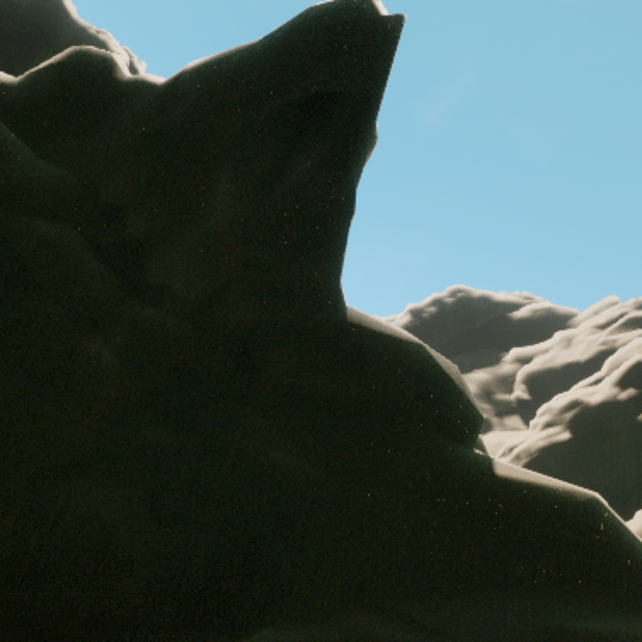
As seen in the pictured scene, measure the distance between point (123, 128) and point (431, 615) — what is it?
16.1 feet

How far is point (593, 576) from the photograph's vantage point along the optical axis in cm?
327

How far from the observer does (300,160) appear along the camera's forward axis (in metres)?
4.57

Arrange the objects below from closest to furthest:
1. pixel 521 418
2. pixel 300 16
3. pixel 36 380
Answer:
pixel 36 380 → pixel 300 16 → pixel 521 418

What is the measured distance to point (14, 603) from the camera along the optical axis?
308 centimetres

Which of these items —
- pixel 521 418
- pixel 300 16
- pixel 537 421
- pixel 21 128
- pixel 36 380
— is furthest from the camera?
pixel 521 418

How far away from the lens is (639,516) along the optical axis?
27.5 metres

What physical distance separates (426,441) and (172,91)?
4162 millimetres

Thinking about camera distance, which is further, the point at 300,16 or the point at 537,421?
the point at 537,421

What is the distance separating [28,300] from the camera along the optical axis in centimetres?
366

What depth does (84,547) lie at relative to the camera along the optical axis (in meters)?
3.11

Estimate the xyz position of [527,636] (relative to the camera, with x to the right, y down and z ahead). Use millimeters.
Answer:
(1304, 2025, 3557)

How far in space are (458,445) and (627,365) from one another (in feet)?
164

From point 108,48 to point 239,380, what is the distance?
41.1m

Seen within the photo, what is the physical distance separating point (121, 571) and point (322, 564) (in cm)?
125

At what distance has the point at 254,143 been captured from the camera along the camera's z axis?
180 inches

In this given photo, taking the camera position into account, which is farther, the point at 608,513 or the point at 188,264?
the point at 188,264

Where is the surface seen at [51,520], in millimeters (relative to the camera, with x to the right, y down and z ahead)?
(-1690, 1248, 3219)

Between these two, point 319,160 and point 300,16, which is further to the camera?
point 300,16

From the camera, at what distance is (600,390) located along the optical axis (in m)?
48.1

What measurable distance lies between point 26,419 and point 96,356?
0.63m

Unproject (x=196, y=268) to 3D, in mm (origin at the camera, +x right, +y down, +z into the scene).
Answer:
(-1176, -487, 5012)

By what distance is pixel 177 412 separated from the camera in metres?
4.04
